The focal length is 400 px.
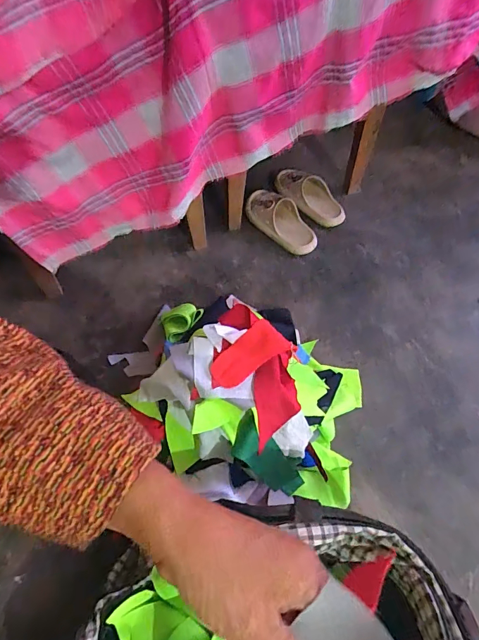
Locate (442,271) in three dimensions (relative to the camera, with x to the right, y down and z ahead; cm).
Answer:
(47.1, -11.4, 92.0)

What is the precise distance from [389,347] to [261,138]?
47.5 centimetres

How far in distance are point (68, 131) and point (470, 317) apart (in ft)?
2.779

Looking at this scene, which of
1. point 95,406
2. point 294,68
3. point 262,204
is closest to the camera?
point 95,406

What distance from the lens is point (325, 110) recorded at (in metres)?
0.679

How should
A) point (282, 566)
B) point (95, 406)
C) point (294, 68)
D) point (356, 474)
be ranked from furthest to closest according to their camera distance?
point (356, 474)
point (294, 68)
point (95, 406)
point (282, 566)

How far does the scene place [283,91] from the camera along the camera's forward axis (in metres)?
0.626

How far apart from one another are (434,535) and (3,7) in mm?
940

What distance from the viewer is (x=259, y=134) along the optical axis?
0.675 m

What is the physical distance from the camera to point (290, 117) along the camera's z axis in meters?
0.663

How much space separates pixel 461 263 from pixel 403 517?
0.603m

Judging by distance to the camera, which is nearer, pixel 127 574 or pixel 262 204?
pixel 127 574

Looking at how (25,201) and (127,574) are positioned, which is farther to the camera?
(25,201)

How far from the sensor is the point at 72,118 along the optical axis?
61.0cm

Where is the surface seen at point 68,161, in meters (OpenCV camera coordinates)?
(-0.283, -0.262, 0.658)

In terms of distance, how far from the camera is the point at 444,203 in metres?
1.055

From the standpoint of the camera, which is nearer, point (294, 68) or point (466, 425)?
point (294, 68)

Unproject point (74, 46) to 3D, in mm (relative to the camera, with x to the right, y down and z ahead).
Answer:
(-220, -364, 529)

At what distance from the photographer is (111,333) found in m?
0.835

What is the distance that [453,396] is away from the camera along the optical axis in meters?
0.759

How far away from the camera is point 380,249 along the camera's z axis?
0.957m

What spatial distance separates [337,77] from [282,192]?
0.399 meters

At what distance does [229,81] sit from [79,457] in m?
0.592
